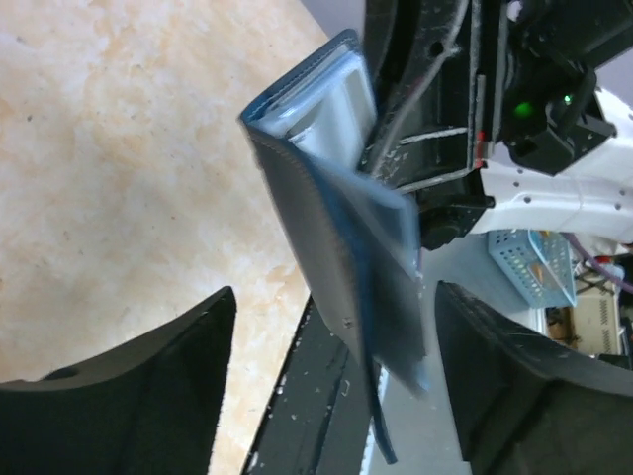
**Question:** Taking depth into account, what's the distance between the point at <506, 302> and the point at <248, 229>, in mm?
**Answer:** 573 mm

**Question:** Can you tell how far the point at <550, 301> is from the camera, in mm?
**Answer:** 804 mm

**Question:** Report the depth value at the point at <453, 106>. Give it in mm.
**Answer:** 214 mm

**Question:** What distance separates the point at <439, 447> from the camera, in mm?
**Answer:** 490 mm

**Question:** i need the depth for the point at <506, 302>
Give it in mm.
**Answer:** 771 mm

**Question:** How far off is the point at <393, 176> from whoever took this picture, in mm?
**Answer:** 206 mm

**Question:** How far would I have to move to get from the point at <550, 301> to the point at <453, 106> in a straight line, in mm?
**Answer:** 731 mm

